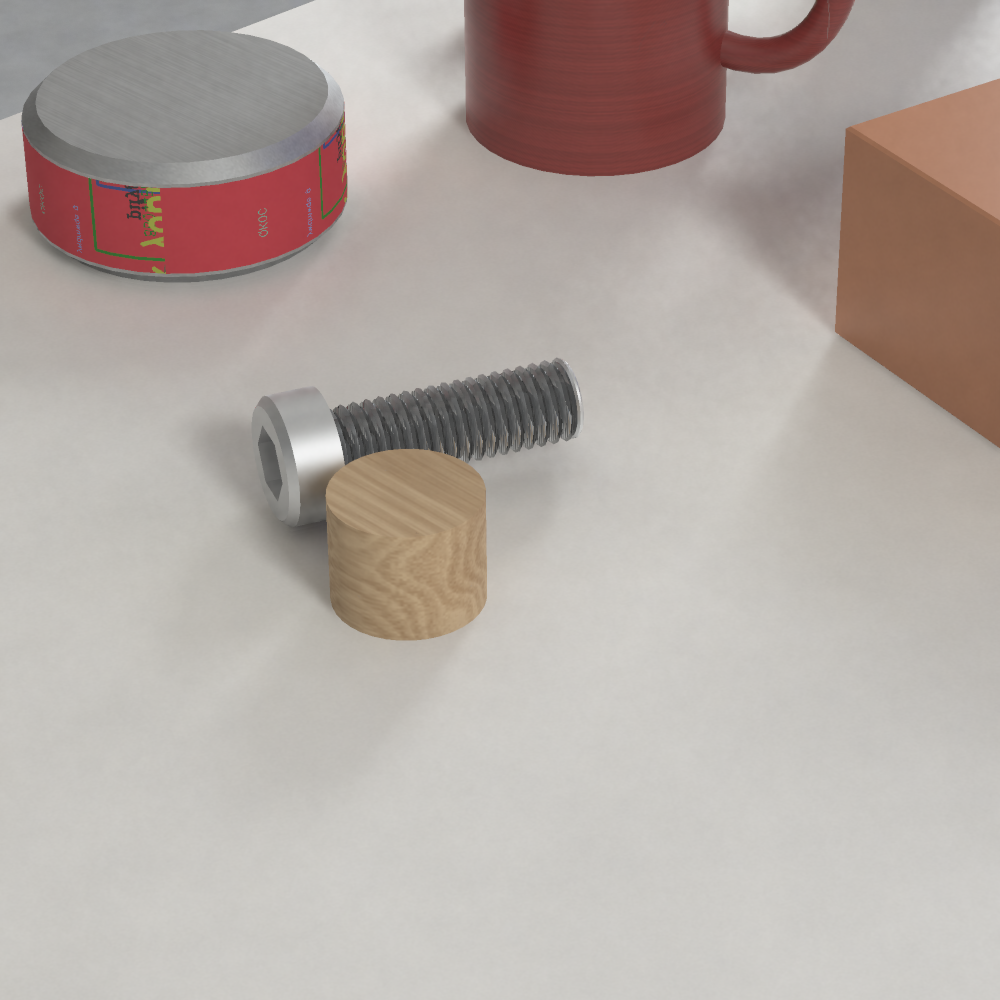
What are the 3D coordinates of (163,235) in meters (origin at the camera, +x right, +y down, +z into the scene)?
(-0.086, -0.068, 0.861)

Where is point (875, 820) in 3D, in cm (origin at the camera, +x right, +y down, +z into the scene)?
(7.7, 6.6, 68.7)

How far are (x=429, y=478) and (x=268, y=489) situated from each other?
51mm

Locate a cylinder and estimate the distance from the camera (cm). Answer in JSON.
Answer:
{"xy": [407, 544], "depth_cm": 72.7}

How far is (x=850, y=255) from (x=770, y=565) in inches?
4.10

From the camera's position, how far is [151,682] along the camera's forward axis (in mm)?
729

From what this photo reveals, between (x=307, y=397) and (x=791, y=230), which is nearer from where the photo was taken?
(x=307, y=397)

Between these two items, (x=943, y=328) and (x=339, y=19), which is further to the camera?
(x=339, y=19)

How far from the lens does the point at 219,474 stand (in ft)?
2.615

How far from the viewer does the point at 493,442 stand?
78.2 centimetres

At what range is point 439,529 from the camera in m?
0.728

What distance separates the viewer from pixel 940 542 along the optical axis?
0.771m

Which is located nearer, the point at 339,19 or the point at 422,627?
the point at 422,627

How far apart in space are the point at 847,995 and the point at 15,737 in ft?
0.618

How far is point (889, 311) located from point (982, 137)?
4.8 cm

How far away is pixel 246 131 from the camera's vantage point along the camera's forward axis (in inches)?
34.15

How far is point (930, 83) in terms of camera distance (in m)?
0.964

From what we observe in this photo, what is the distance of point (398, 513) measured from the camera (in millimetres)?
733

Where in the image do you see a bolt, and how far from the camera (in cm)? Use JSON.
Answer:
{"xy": [416, 420], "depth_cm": 77.5}
